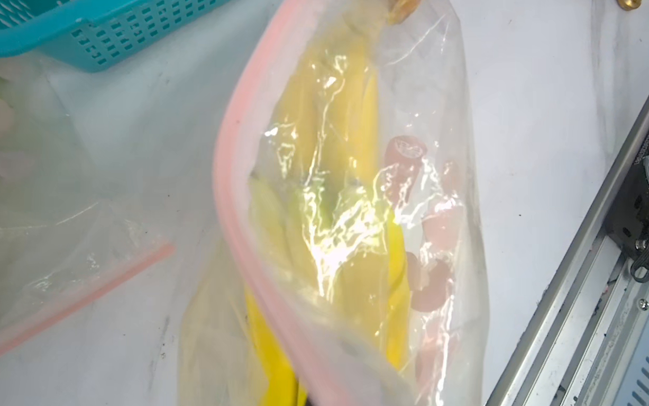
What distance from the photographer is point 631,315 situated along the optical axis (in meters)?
0.338

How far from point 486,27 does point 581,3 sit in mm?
139

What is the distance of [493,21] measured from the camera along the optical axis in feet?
1.169

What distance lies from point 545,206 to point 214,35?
0.341 metres

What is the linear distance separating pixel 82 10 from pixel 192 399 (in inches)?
9.32

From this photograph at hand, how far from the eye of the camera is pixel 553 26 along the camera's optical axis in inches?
14.55

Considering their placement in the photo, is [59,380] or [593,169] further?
[593,169]

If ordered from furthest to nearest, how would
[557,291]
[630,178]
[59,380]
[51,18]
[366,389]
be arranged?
[630,178], [557,291], [59,380], [51,18], [366,389]

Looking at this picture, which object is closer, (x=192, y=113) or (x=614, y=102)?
(x=192, y=113)

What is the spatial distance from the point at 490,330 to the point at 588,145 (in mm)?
211

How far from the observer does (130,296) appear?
0.876 ft

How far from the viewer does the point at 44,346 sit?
0.837 feet

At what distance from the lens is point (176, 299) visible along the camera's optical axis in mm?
272

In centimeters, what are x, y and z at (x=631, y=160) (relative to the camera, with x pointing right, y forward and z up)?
(32.8, 36.2, 4.3)

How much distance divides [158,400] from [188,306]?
58 millimetres

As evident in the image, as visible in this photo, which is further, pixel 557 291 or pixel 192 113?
pixel 557 291

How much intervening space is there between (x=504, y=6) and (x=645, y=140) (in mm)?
205

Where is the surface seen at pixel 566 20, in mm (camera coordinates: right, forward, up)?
(275, 374, 194)

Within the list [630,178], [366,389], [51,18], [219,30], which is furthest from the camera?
[630,178]

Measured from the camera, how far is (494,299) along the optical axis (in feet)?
1.038

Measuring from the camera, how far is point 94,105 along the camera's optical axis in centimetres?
27.8

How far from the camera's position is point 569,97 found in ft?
1.181

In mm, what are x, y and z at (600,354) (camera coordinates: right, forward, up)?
(252, 328, -128)
